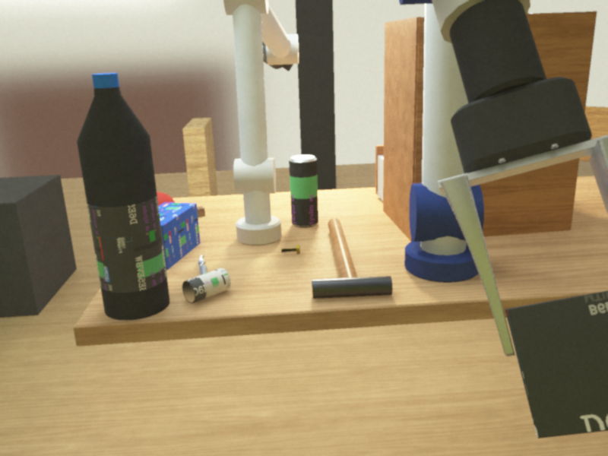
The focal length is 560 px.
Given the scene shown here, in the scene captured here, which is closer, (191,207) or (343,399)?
(191,207)

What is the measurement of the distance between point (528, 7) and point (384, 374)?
1.739 metres

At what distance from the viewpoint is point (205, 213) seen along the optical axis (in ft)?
3.931

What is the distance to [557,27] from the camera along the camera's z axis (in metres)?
0.893

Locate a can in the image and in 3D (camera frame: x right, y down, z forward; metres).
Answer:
[303, 191], at (-0.001, -0.070, 1.049)

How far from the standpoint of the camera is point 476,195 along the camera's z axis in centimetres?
79.1

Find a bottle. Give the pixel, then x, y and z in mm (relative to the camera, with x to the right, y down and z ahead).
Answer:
(122, 205), at (-223, -28, 684)

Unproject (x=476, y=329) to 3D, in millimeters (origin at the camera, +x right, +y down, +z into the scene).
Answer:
(710, 419, 2293)

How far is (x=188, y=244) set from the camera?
964 mm

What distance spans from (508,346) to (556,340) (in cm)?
2.9

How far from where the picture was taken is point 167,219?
90.0cm

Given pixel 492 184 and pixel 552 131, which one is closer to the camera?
pixel 552 131

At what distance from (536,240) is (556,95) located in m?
0.646

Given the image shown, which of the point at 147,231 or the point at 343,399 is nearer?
the point at 147,231

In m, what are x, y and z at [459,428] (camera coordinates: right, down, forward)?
(0.479, 0.617, 1.713)

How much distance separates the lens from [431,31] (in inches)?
29.87

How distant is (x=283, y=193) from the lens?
1.335 meters

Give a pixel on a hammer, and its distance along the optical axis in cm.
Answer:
(348,273), 79.0 cm

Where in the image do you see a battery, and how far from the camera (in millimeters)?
(206, 285), 771 millimeters

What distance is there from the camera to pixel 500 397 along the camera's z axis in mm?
1855

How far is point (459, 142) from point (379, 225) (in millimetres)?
680
